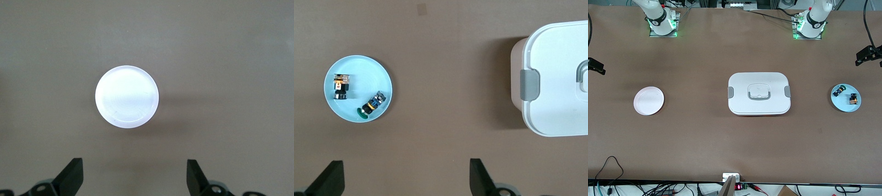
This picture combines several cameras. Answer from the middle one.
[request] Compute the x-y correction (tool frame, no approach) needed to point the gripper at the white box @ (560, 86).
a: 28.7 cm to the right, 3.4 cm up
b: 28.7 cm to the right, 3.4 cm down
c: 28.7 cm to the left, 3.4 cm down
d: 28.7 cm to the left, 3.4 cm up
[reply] a
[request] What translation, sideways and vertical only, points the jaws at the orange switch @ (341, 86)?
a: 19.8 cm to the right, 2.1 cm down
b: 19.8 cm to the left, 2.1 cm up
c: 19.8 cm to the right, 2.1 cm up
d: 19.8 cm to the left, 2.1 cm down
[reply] b
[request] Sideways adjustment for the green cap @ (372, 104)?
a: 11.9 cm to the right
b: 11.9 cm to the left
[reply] b
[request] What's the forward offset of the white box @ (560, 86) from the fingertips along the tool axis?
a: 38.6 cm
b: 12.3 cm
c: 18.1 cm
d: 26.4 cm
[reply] d
